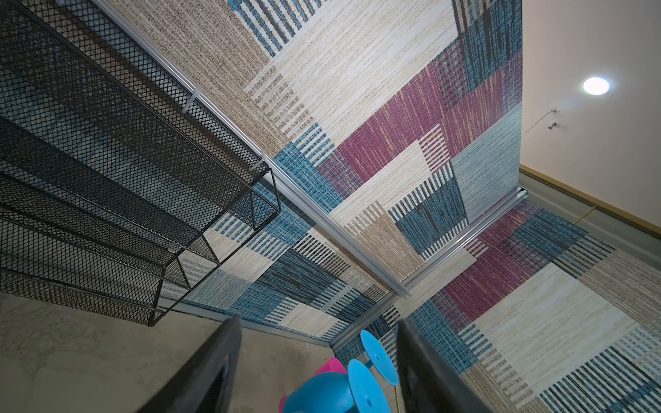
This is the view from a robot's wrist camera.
Between pixel column 489, row 159 and pixel column 112, row 163, the lens is nearest to pixel column 112, row 163.
Relative to the camera, pixel column 515, row 382 sits at a depth of 65.9 centimeters.
Between pixel column 545, row 242 and pixel column 254, row 93, the one more in the foreground is pixel column 254, row 93.
A straight line from pixel column 50, row 206 to pixel column 515, row 382 would be 112.3 centimeters long.
The photo places pixel column 50, row 206 at a depth of 34.6 centimeters.
In this image, the depth of pixel column 414, row 387 is roughly 8.3 centimeters.
The straight-line distance between pixel column 545, row 242 and pixel column 414, row 387 is 100.0 centimeters.
